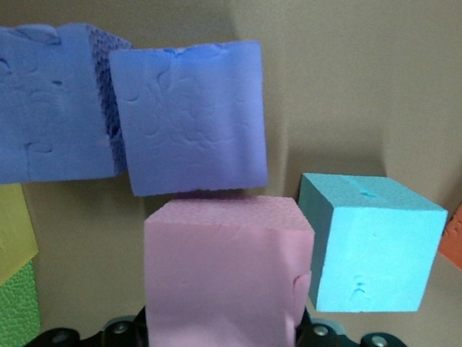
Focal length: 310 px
**Question:** Suppose the green block near 14,304 gets packed so it sits right over the purple block near 190,103. In the photo, does the green block near 14,304 move left or right?
**Answer:** right

**Question:** If you cropped inward from the left edge of this photo, which would be cut off first, the light blue block near 378,231 or the purple block near 190,103?
**Answer:** the purple block

**Question:** Between the green block near 14,304 and the pink block near 227,258, which would min() with key set to pixel x return, the green block near 14,304 or the pink block near 227,258?
**Answer:** the green block

**Question:** If you read the image row by row starting at the top edge, which of the purple block near 190,103 or the light blue block near 378,231 comes up first?
**Answer:** the purple block

**Question:** If you cropped inward from the left edge of this photo, which would be cut off first, the pink block near 227,258 or the light blue block near 378,231?
**Answer:** the pink block

**Question:** Suppose we store range-from-camera for the purple block near 190,103 and the green block near 14,304. Which gets the maximum of the two ranges, the purple block near 190,103 or the green block near 14,304?
**Answer:** the green block

